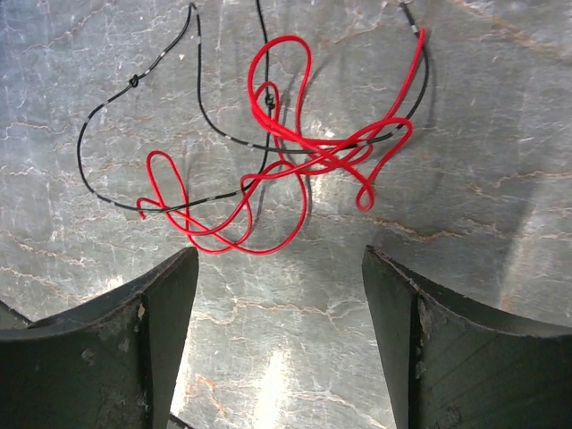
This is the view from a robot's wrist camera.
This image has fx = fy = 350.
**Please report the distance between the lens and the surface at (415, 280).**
10.6 cm

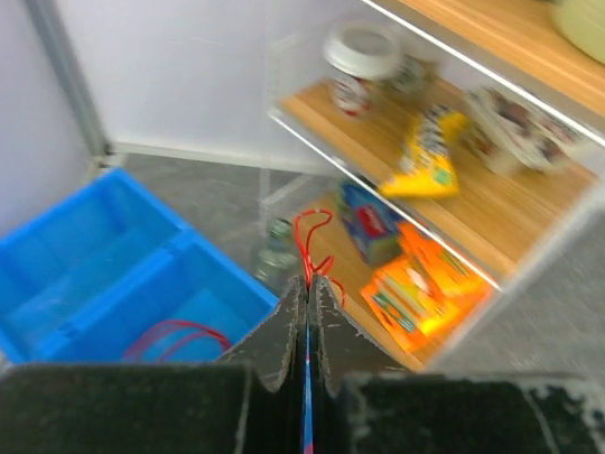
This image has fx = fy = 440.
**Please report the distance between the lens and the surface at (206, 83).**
66.3 cm

